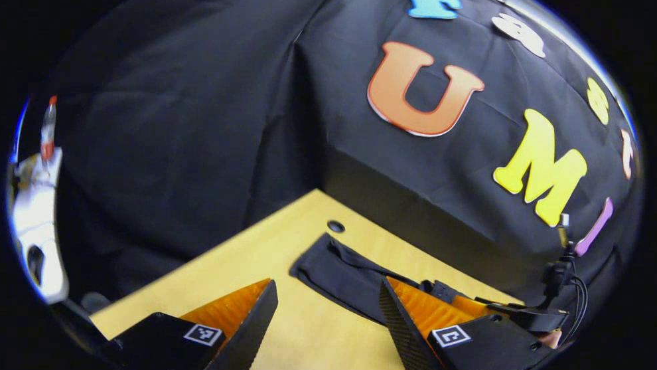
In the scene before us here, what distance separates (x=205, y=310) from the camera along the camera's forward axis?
0.269 feet

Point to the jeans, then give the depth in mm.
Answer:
[339, 274], 408 mm

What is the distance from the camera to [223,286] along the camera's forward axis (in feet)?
1.038

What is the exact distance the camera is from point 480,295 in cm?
49.4

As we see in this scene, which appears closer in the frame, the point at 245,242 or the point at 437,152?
the point at 245,242

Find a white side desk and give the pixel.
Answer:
[37,220]

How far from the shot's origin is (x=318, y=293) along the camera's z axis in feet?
1.154

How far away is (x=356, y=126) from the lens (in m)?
0.608

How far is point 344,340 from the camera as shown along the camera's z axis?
26.7cm

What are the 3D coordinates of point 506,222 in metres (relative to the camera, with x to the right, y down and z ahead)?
(0.551, 0.122, 0.476)

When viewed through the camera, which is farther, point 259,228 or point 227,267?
point 259,228

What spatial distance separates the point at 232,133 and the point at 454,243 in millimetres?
819

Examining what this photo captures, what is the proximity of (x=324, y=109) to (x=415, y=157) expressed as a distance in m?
0.316

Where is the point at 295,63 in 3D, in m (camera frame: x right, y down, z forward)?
(-0.111, -0.460, 0.594)

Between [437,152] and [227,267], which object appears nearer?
[227,267]

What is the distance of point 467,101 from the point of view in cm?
47.6

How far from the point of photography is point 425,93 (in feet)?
1.721

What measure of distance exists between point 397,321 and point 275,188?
75.2 cm

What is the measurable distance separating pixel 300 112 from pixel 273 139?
5.72 inches
